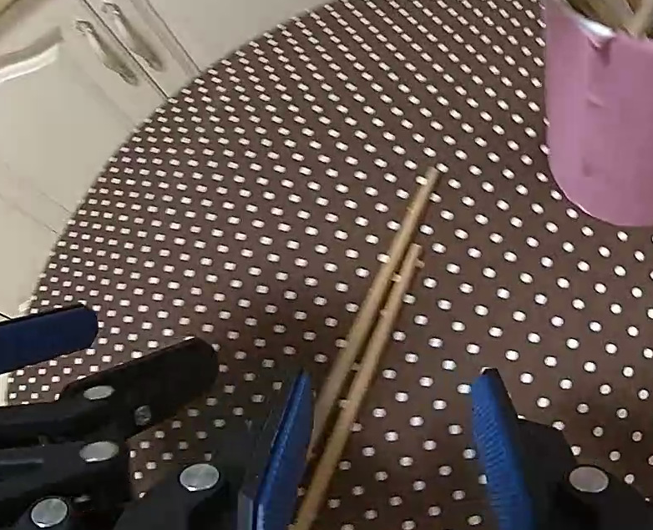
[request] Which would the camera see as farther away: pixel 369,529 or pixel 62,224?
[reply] Pixel 62,224.
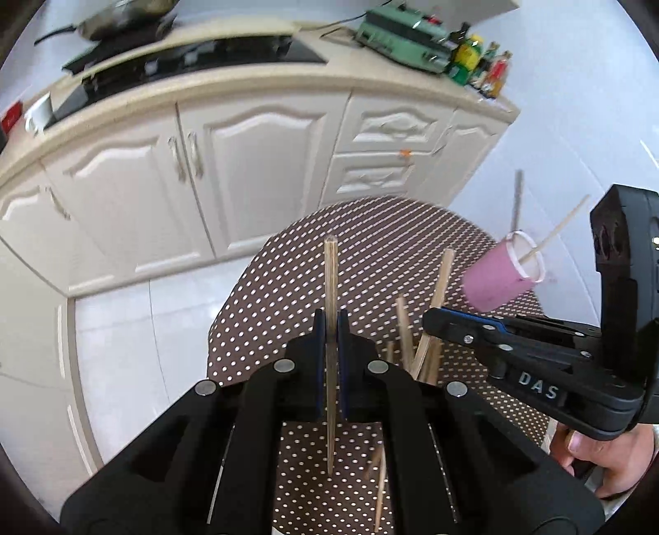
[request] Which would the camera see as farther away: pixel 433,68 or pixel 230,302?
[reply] Pixel 433,68.
